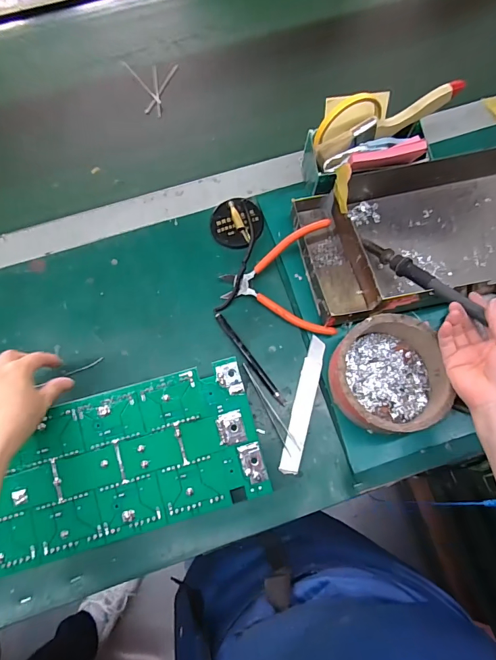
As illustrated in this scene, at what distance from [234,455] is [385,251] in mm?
288

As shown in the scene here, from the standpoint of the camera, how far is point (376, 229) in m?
0.499

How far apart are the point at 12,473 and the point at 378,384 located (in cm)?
38.8

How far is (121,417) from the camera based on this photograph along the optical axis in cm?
38.7

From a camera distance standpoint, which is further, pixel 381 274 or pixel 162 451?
pixel 381 274

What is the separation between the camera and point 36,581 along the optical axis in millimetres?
400

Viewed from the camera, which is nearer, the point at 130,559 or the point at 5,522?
the point at 5,522

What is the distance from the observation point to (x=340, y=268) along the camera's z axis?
458 mm

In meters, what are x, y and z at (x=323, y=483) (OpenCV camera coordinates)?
(0.082, 0.168, 0.422)

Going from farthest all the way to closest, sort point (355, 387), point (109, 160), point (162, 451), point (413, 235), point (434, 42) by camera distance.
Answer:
point (434, 42) > point (109, 160) > point (413, 235) > point (355, 387) > point (162, 451)

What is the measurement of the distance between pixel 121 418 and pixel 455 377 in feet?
1.080

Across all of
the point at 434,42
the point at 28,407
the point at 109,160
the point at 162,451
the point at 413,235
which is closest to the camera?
the point at 28,407

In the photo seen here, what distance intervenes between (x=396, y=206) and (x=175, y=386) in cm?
36.3

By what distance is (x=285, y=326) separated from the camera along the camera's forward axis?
0.470m

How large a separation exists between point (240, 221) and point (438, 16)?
47.6cm

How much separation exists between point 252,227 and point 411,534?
93.6 cm

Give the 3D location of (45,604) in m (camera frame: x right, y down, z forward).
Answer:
(-0.202, 0.274, 0.385)

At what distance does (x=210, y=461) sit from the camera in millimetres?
385

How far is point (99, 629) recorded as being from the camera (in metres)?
0.905

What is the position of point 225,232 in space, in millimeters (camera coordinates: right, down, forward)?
(-29, -127, 502)

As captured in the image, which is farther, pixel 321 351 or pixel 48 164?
pixel 48 164

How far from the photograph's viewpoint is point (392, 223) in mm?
501

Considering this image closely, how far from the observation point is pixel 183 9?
2.112 ft
